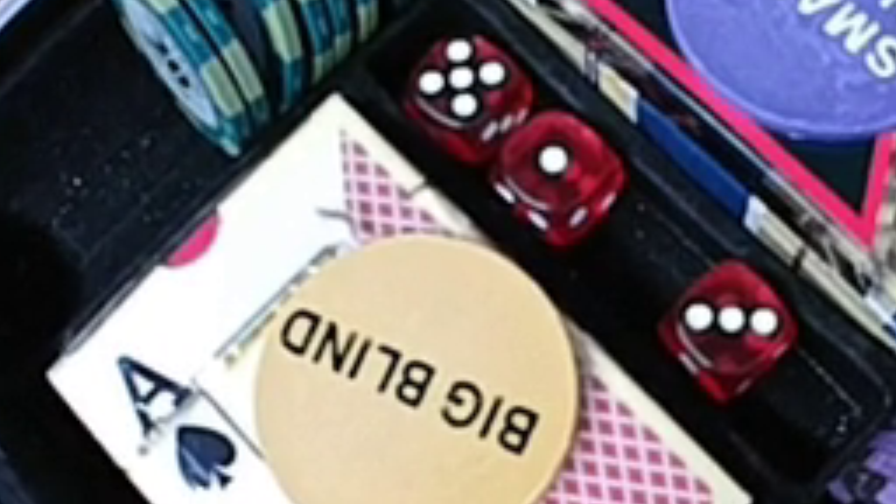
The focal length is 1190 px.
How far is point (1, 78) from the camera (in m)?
0.185
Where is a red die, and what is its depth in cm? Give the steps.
Position in the image: (726, 330)
Opposite edges: (689, 369), (771, 287)
Apparent span = √((771 - 689)² + (369 - 287)²) = 116 px
Actual span ≈ 1.8 cm
Distance = focal length · actual span / apparent span = 1190 · 1.8 / 116 = 18.5 cm
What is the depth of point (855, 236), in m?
0.160
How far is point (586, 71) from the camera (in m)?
0.187
